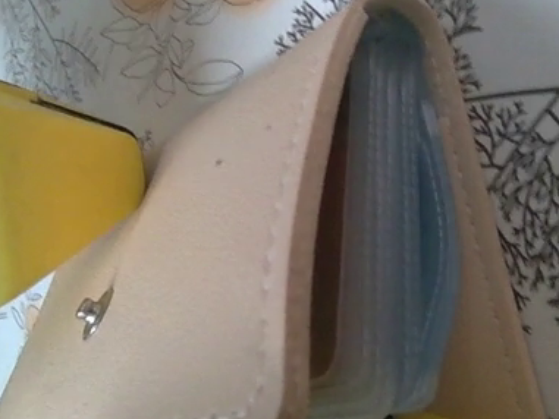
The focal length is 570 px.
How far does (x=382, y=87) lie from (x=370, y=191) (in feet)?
0.056

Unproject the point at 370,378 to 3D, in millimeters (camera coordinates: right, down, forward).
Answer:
(12, 23, 77)

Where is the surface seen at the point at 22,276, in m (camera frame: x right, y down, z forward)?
(-0.042, 0.011, 0.097)

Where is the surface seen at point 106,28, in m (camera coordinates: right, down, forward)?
(-0.050, -0.053, 0.172)

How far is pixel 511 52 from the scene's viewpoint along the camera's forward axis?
88 millimetres

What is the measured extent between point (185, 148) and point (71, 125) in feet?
0.067

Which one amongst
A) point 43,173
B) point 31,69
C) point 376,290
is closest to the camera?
point 376,290

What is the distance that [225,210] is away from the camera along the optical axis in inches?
3.27

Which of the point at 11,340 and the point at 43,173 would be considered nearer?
the point at 43,173

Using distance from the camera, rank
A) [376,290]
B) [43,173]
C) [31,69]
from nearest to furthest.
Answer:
[376,290]
[43,173]
[31,69]

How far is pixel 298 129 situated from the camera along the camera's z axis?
0.075 meters

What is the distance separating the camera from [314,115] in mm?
73

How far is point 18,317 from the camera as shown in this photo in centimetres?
21.2

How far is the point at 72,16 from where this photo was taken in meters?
0.186

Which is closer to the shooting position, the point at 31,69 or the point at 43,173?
the point at 43,173

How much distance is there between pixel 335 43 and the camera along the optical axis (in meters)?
0.078

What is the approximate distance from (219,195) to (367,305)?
2.7cm

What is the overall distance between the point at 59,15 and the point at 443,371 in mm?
168

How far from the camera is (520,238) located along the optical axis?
0.285ft

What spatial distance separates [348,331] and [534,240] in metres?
0.033

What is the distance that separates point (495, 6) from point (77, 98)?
0.442 ft

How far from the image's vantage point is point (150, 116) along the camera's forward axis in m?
0.156

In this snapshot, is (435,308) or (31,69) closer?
(435,308)
